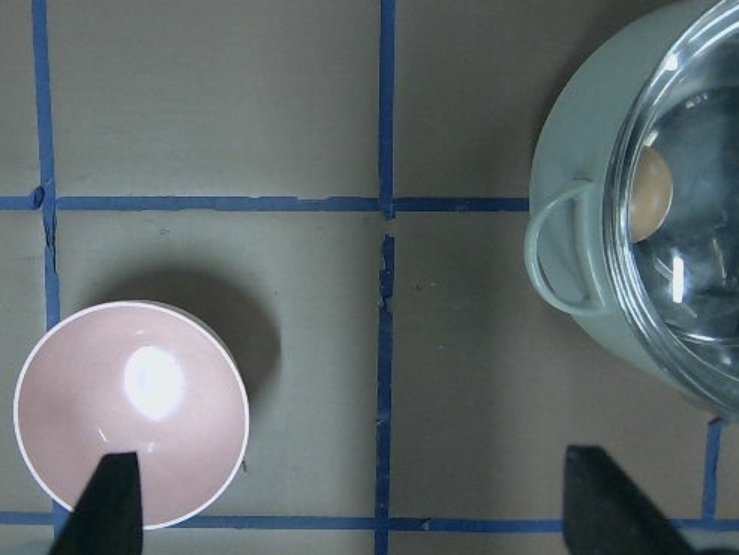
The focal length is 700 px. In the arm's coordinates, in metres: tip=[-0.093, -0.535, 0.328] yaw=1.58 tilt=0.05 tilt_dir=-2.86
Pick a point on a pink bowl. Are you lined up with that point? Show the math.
Pink bowl: at (137, 377)
Going straight down, the gripper lands at: (320, 266)
Offset right in the picture ≈ -0.134 m
Offset up in the picture ≈ -0.078 m
Picture right, in the arm's axes = (cos(yaw), sin(yaw)) = (cos(1.58), sin(1.58)) = (-0.009, 1.000)
Picture up, in the arm's axes = (-sin(yaw), cos(yaw)) = (-1.000, -0.009)
Move = offset right · picture right + offset up · picture up = -0.134 · (-0.009, 1.000) + (-0.078) · (-1.000, -0.009) = (0.079, -0.133) m
Target = tip + move = (-0.093, -0.535) + (0.079, -0.133) = (-0.014, -0.668) m
Length of the move = √(0.079² + (-0.133)²) = 0.155 m
Lined up (within 0.02 m)? 0.155 ≥ 0.02, so no
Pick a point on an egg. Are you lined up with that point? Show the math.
Egg: at (651, 200)
Going straight down, the gripper lands at: (320, 266)
Offset right in the picture ≈ 0.193 m
Offset up in the picture ≈ 0.047 m
Picture right, in the arm's axes = (cos(yaw), sin(yaw)) = (cos(1.58), sin(1.58)) = (-0.009, 1.000)
Picture up, in the arm's axes = (-sin(yaw), cos(yaw)) = (-1.000, -0.009)
Move = offset right · picture right + offset up · picture up = 0.193 · (-0.009, 1.000) + 0.047 · (-1.000, -0.009) = (-0.049, 0.193) m
Target = tip + move = (-0.093, -0.535) + (-0.049, 0.193) = (-0.142, -0.342) m
Length of the move = √((-0.049)² + 0.193²) = 0.199 m
Lined up (within 0.02 m)? 0.199 ≥ 0.02, so no
